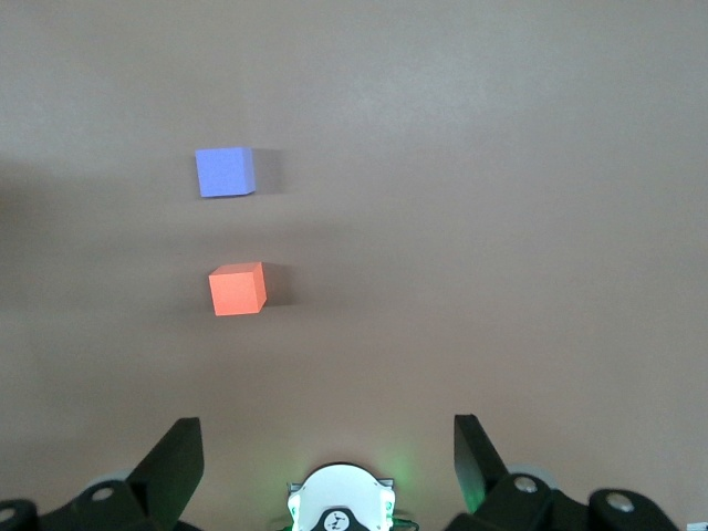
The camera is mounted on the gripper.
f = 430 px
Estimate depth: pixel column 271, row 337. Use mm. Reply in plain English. Pixel column 271, row 337 has a depth from the camera of 678 mm.
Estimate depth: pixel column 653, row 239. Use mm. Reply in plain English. Pixel column 653, row 239 has a depth from the camera of 636 mm.
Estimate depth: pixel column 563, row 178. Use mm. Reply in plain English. Pixel column 563, row 178 has a depth from the camera of 612 mm.
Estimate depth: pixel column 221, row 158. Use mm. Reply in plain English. Pixel column 221, row 158 has a depth from the camera of 544 mm.
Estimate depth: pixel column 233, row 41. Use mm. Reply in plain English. Pixel column 233, row 41 has a depth from the camera of 562 mm.
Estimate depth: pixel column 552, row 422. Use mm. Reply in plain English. Pixel column 552, row 422 has a depth from the camera of 720 mm.
